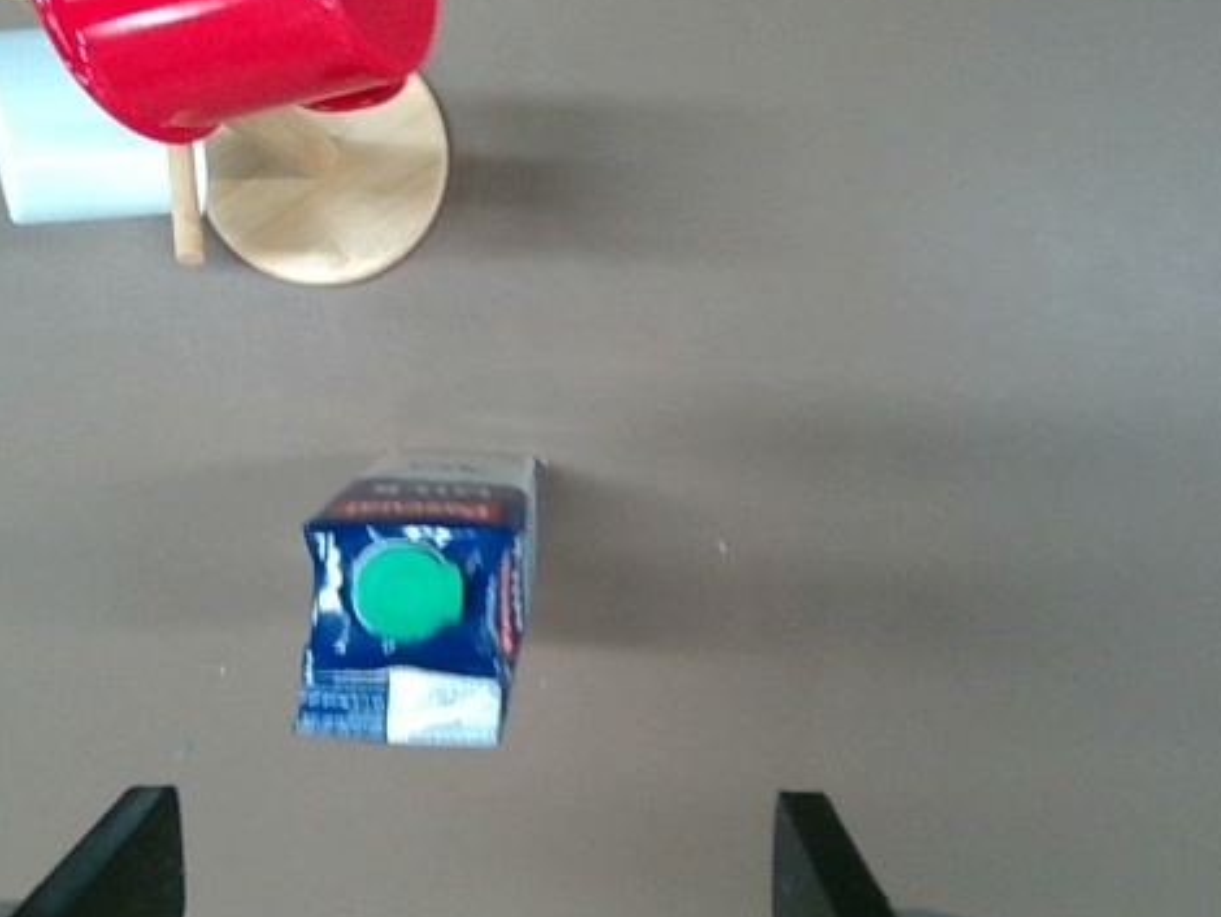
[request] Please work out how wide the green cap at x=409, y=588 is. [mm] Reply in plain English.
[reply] The estimated width of the green cap at x=409, y=588 is 35 mm.
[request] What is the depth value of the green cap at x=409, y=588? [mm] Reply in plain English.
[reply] The range from the camera to the green cap at x=409, y=588 is 327 mm.
